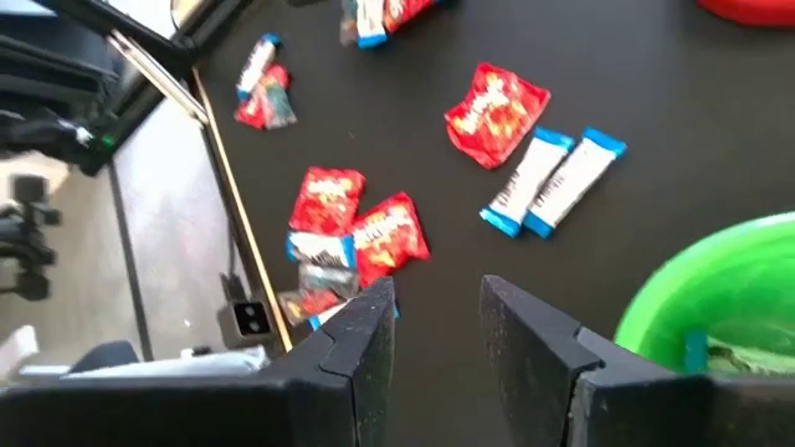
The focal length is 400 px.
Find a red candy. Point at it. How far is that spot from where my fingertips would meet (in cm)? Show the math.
Where the fingertips would meet: at (444, 292), depth ≈ 10.9 cm
Red candy: at (498, 112), depth ≈ 36.3 cm
Ahead = object depth - fingertip depth = 36.3 - 10.9 = 25.4 cm
Right of the fingertips ≈ 7.4 cm
Down from the fingertips ≈ -11.9 cm
Straight-line distance = sqrt(ahead^2 + right^2 + down^2) = sqrt(25.4^2 + 7.4^2 + (-11.9)^2) = 29.0 cm
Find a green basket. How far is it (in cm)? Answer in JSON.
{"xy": [718, 291], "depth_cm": 25.6}
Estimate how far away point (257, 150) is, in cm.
52.2
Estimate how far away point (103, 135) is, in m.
0.674
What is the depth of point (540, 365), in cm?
7.0
